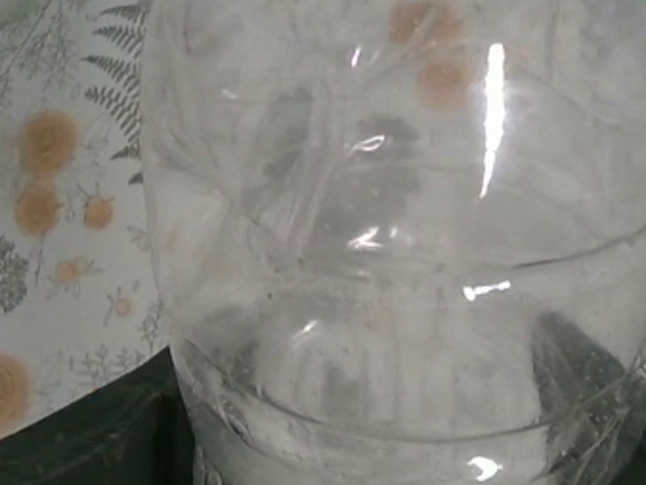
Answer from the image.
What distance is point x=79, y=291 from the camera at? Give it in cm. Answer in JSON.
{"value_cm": 44.2}
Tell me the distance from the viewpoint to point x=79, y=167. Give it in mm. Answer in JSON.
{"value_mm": 454}
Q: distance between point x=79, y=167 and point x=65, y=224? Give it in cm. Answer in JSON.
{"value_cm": 3.5}
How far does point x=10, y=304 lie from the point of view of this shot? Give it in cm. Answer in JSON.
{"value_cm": 45.1}
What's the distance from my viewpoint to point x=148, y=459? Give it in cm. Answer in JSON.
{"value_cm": 8.9}
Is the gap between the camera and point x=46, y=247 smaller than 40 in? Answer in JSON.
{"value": true}
